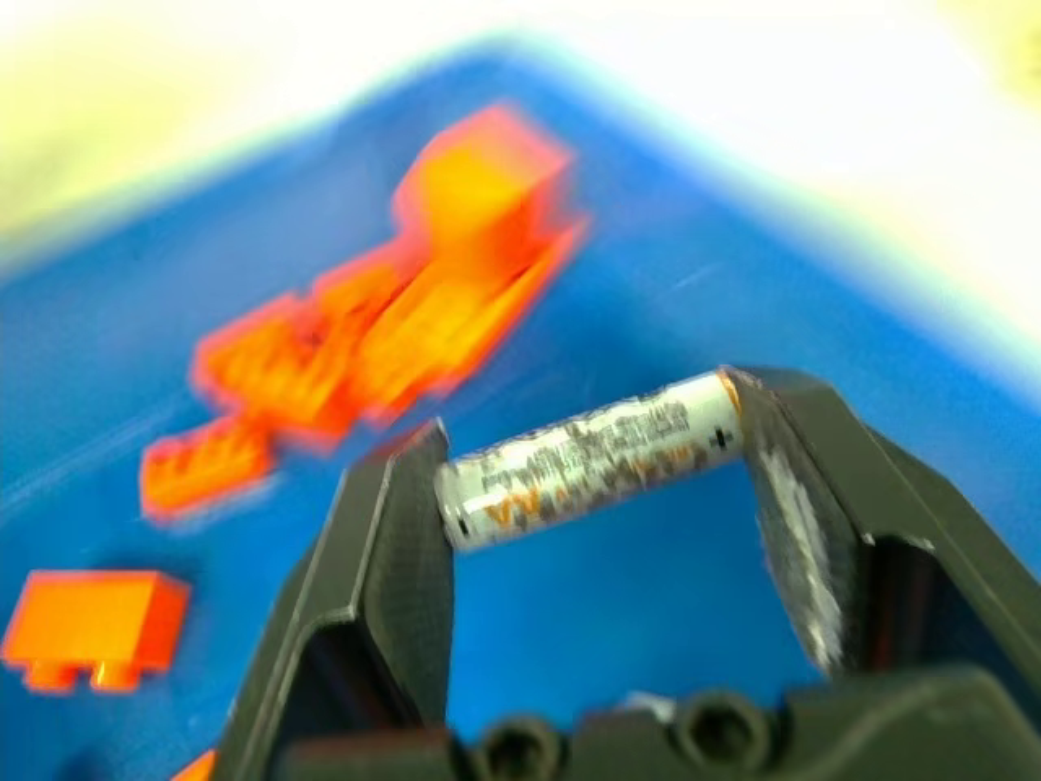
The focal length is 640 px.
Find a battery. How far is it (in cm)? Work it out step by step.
Location: (591, 459)
Edge pixels: (441, 514), (740, 408)
Apparent size = sqrt((740 - 441)^2 + (514 - 408)^2) = 317 px
Physical size ≈ 4.6 cm
Depth = focal length * physical size / apparent size = 640 * 4.6 / 317 = 9.3 cm
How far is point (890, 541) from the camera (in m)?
0.061
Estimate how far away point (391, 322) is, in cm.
16.6
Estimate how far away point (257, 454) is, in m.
0.159
